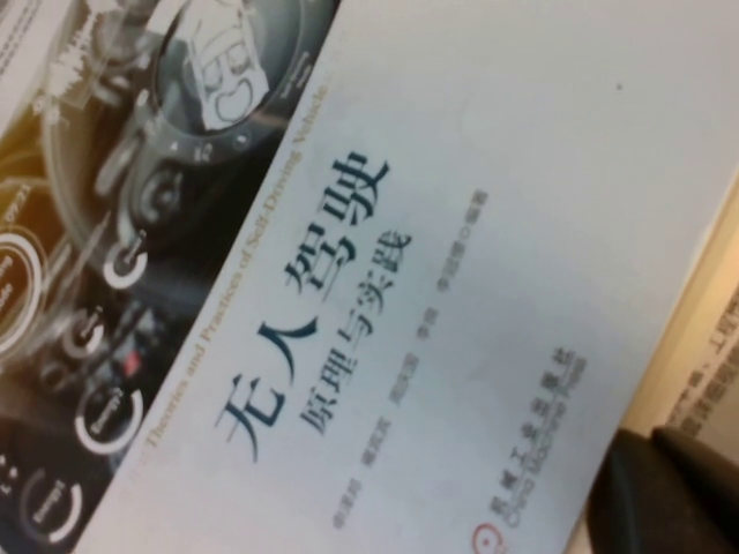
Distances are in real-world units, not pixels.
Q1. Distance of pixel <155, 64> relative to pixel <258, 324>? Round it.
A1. ~0.09 m

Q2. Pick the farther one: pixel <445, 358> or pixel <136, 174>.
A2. pixel <136, 174>

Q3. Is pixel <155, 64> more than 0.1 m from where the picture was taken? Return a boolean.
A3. true

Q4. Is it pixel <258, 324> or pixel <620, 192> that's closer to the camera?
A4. pixel <620, 192>

